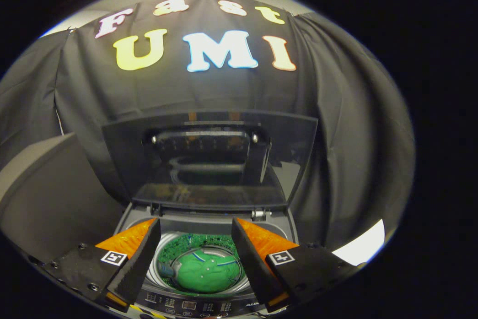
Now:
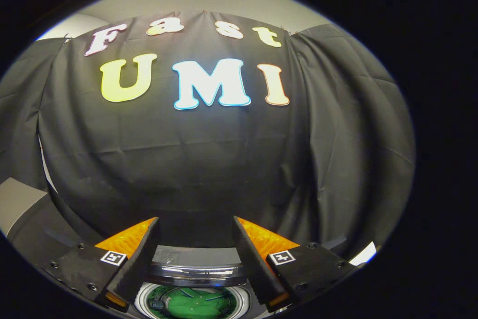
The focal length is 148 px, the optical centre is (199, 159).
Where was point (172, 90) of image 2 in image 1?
[183, 57]
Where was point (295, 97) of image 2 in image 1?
[301, 65]
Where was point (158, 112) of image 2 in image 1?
[172, 75]
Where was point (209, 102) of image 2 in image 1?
[219, 65]
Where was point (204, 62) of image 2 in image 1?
[212, 34]
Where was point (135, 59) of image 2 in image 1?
[146, 35]
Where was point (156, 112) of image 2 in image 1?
[169, 76]
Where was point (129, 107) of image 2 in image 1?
[144, 73]
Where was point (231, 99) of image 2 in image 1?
[240, 62]
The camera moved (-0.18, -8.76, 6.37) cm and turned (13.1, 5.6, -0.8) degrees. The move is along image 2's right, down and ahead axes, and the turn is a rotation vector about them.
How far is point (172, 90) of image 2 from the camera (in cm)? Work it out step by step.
Same point in image 1: (183, 57)
Lens distortion: too large to triangulate
Depth by eye ≈ 61.0 cm
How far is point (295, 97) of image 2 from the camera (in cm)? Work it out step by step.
Same point in image 1: (301, 65)
Lens distortion: too large to triangulate
Depth by eye ≈ 63.3 cm
